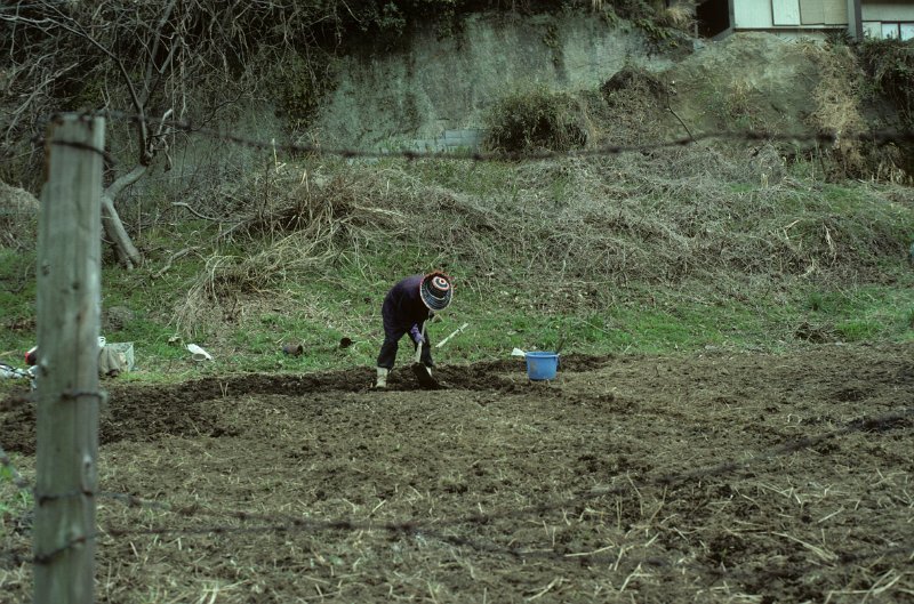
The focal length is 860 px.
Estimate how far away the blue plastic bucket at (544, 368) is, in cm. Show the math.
Endpoints: (526, 364), (558, 364)
Real size ≈ 35.0 cm
Size in pixels = 558 - 526 = 32 px
Distance from the camera = focal length × real size / size in pixels = 860 × 35.0 / 32 = 940.6 cm
